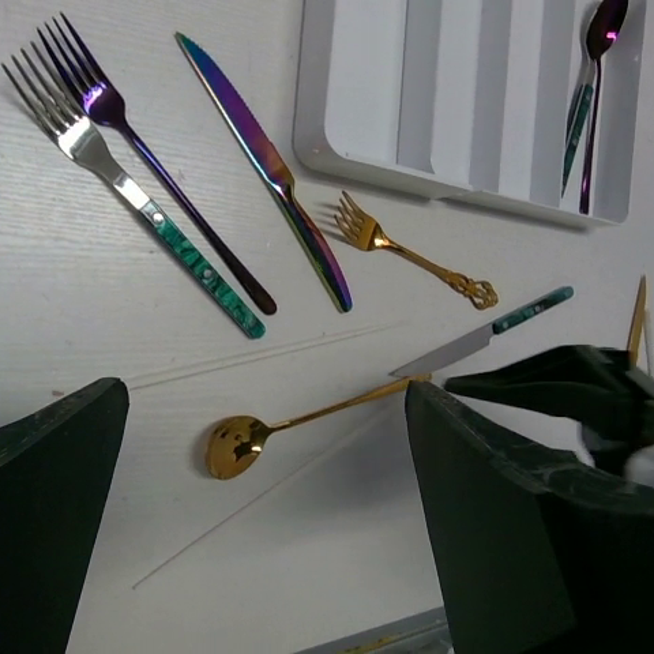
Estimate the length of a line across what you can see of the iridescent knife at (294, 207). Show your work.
Real span ≈ 20.3 cm
Endpoints: (195, 44), (352, 302)
Apparent span = sqrt((352 - 195)^2 + (302 - 44)^2) = 302 px
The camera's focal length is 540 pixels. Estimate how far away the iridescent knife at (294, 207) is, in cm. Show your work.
Depth = focal length * real span / apparent span = 540 * 20.3 / 302 = 36.3 cm
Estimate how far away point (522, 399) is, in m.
0.29
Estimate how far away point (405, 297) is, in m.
0.43
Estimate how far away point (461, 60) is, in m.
0.44
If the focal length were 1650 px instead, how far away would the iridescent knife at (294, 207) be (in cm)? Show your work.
Depth = focal length * real span / apparent span = 1650 * 20.3 / 302 = 110.9 cm
